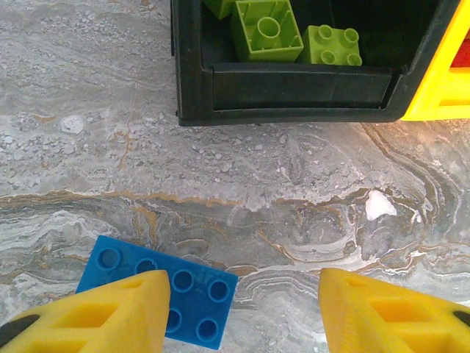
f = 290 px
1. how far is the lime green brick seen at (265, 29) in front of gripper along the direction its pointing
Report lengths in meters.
0.113 m forward.
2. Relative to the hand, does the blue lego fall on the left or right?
Pretty sure it's left.
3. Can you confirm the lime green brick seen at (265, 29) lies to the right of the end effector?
yes
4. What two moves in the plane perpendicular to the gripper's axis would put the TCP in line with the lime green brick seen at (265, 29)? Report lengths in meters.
Move 0.013 m right and 0.077 m up.
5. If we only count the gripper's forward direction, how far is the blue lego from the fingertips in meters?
0.022 m more.
